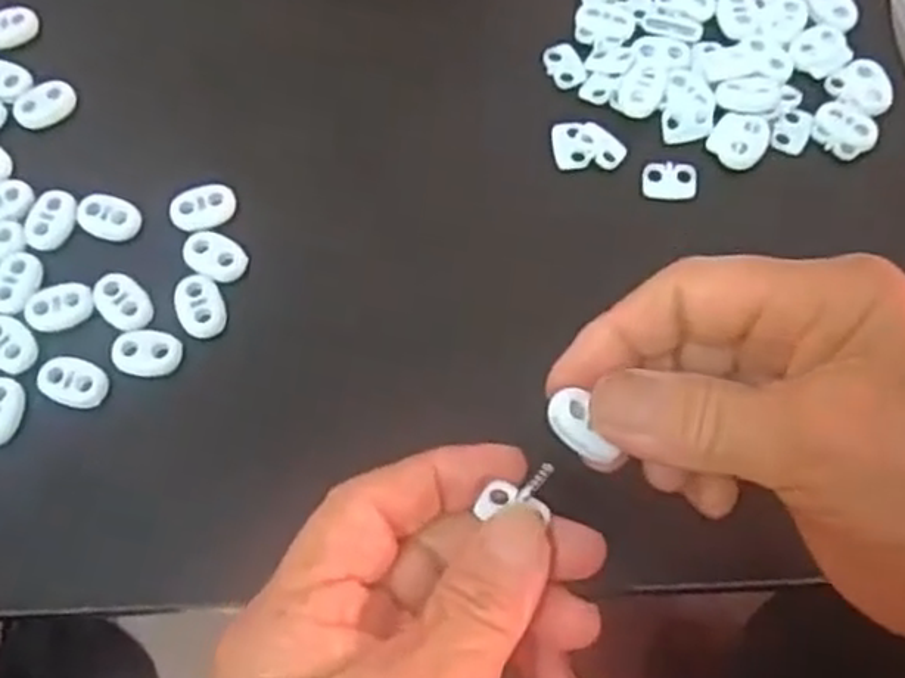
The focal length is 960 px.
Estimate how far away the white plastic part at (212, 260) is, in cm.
32.6
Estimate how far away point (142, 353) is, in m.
0.312
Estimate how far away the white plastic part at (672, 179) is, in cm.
33.8
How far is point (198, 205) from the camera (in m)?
0.330
